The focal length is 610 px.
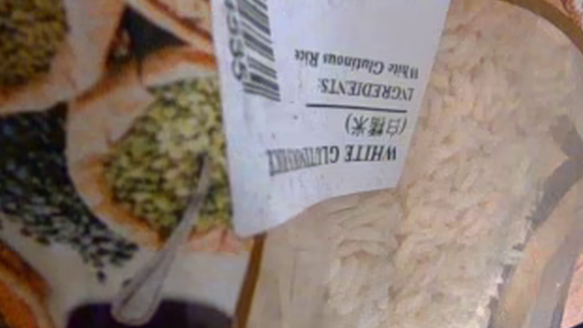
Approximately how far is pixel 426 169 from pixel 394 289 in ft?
0.059

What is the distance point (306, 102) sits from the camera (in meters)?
0.072

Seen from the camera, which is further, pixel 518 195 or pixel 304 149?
pixel 518 195

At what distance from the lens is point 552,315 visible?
0.411 feet

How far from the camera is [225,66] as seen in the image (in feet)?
0.209

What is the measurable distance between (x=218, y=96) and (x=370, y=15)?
25 mm

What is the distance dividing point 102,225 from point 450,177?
2.08 inches

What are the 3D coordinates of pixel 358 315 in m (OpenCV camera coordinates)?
(0.009, 0.021, 0.083)

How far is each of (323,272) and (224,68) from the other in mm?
29

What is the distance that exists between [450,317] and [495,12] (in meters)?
0.048

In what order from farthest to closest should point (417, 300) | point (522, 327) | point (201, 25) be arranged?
point (522, 327), point (417, 300), point (201, 25)

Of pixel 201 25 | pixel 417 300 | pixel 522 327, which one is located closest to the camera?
pixel 201 25

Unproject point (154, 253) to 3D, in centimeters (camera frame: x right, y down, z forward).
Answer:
(-1.5, 1.0, 6.4)

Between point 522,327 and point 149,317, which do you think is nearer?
point 149,317

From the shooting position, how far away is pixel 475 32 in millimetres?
92

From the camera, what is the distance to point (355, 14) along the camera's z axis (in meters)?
0.076

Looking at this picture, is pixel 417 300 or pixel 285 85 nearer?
pixel 285 85

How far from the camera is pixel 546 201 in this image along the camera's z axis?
4.31 inches

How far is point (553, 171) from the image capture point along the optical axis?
10.9 cm

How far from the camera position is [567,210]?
0.116m

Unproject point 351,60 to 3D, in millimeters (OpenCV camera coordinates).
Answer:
(7, -12, 77)

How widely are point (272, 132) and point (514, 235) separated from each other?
5.6 cm

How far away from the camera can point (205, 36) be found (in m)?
0.062
